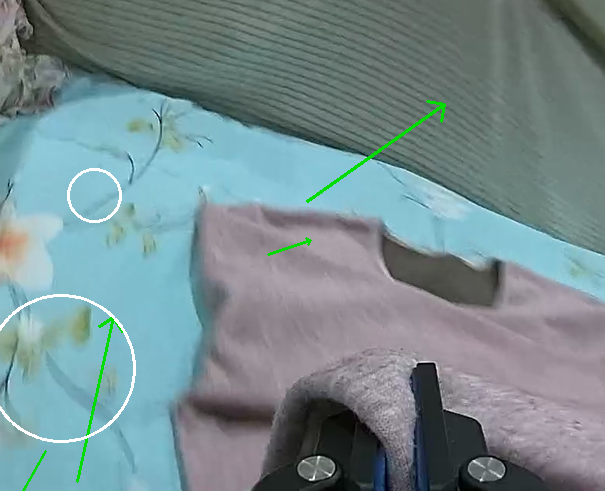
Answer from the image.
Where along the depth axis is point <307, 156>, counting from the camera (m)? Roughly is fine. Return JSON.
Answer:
{"estimate_m": 0.55}
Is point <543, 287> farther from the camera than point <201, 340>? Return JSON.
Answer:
{"estimate": true}
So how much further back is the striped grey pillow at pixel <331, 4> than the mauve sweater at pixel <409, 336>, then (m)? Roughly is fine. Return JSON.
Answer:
{"estimate_m": 0.13}
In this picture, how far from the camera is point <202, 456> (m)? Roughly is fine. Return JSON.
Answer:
{"estimate_m": 0.25}
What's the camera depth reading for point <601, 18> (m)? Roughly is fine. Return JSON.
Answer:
{"estimate_m": 0.50}
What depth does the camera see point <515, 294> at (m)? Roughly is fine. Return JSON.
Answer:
{"estimate_m": 0.50}
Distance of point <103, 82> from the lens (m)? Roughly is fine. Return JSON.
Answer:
{"estimate_m": 0.53}
